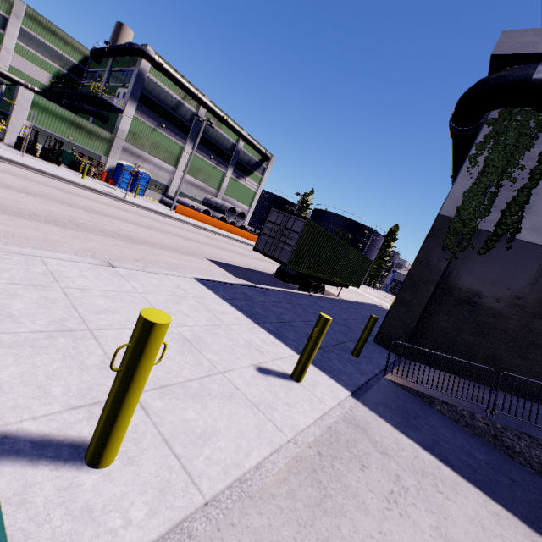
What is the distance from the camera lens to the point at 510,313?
816 centimetres

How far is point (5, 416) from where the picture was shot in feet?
6.63

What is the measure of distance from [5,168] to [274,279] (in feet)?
47.3

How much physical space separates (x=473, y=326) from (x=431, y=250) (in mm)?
2721

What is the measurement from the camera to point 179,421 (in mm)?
2664

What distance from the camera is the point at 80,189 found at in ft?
56.8

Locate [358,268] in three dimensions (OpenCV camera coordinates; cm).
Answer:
(627, -21, 1938)

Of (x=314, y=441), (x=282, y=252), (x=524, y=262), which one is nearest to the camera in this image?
(x=314, y=441)

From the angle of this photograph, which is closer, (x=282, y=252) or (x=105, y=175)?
(x=282, y=252)

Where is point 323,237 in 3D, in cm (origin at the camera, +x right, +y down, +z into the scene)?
(263, -169, 1368)

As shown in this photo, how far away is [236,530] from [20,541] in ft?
4.24

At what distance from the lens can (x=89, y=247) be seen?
23.9 feet

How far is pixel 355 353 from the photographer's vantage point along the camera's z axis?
23.3 ft

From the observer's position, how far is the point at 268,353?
5043 mm

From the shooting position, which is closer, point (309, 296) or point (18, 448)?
point (18, 448)

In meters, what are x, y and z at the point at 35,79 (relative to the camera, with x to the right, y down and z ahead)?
(-30.13, -24.60, 34.75)

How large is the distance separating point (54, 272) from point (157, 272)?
237 centimetres

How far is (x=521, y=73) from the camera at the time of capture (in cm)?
752

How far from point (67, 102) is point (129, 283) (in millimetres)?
41103

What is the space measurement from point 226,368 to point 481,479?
417cm

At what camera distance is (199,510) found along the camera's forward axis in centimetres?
201

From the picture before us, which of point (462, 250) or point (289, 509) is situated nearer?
point (289, 509)

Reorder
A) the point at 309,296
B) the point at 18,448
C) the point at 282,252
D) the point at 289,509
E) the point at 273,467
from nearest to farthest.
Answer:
the point at 18,448 < the point at 289,509 < the point at 273,467 < the point at 282,252 < the point at 309,296
